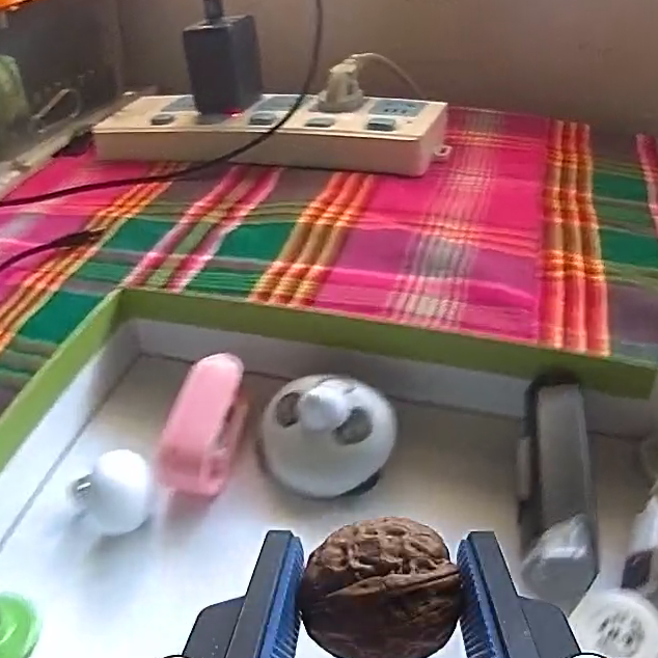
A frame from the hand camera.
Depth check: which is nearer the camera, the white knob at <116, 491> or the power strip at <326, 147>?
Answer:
That would be the white knob.
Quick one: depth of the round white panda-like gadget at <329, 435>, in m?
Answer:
Somewhere near 0.200 m.
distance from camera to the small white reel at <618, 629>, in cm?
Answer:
Approximately 14.7 cm.
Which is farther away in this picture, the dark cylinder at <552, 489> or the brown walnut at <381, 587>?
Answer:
I'd go with the dark cylinder.
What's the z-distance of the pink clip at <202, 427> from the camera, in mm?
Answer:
Somewhere near 199 mm.
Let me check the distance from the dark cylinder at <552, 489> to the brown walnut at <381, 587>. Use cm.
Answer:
It comes to 8.2 cm.
